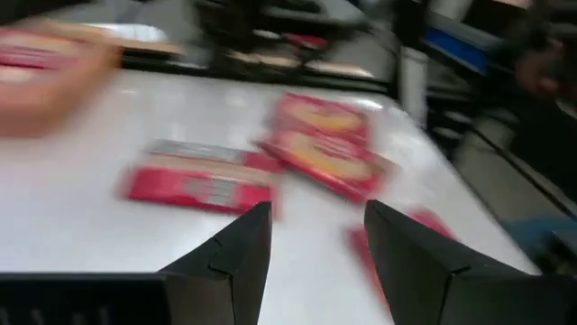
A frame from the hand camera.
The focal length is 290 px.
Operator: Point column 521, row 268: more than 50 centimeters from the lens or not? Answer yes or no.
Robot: no
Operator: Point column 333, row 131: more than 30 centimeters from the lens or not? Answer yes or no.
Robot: yes
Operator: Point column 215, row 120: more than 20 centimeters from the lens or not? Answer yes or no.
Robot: yes
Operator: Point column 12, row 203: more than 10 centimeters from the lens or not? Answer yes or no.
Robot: yes
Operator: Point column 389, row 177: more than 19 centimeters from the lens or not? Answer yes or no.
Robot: yes
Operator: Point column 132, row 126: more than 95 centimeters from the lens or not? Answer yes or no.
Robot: no
